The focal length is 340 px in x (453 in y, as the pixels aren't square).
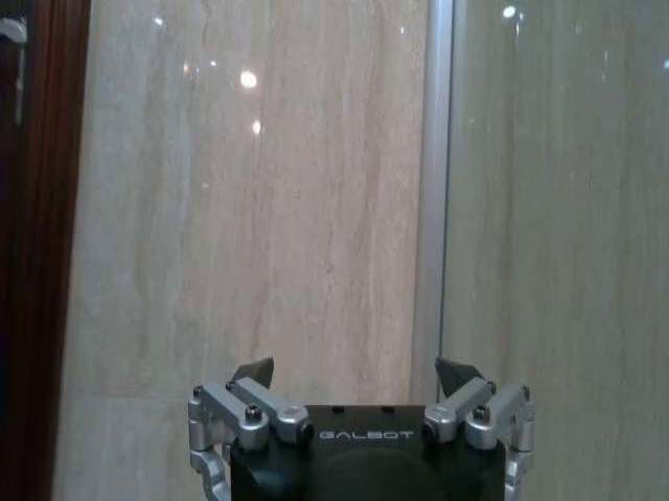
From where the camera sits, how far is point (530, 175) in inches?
23.55

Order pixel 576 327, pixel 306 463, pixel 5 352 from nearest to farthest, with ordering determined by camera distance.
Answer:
pixel 306 463
pixel 5 352
pixel 576 327

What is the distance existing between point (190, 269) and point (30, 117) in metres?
0.25

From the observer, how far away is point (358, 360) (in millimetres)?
534

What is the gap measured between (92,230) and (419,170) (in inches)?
19.30

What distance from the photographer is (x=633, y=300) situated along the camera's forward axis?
656mm

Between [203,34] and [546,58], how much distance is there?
23.02 inches

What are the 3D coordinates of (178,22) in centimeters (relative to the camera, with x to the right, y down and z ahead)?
(-23.8, -25.7, 49.7)

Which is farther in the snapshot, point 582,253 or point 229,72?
point 582,253

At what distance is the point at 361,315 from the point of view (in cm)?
53.7

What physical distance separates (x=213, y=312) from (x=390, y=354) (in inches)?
10.85

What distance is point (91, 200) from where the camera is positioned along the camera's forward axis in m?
0.47

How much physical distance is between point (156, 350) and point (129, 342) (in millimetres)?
37

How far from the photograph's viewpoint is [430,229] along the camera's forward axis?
0.52m

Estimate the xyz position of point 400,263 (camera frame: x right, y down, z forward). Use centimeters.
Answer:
(9.9, 1.0, 55.1)

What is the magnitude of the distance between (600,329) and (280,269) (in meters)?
0.60

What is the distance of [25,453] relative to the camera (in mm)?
435

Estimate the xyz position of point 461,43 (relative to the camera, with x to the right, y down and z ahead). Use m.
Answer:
(0.192, -0.251, 0.535)

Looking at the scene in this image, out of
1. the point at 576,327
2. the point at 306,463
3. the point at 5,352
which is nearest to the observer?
the point at 306,463

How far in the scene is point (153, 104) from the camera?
0.49 meters

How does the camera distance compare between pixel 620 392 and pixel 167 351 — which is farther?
pixel 620 392

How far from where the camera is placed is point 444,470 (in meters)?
0.12

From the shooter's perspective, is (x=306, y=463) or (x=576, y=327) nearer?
(x=306, y=463)
